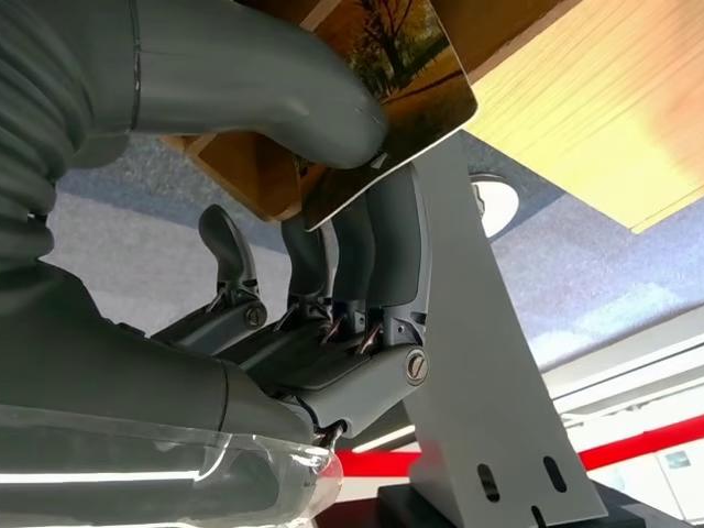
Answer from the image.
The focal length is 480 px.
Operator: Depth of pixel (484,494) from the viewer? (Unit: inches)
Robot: About 18.1 inches.
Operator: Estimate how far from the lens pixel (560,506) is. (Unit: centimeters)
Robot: About 46.7 centimeters.
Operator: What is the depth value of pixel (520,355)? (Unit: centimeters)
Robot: About 56.7 centimeters.
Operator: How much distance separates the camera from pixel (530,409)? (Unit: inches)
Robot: About 20.6 inches.
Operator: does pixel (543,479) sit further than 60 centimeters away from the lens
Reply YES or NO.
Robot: NO.
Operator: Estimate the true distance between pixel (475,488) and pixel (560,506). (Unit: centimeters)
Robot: About 8.9 centimeters.
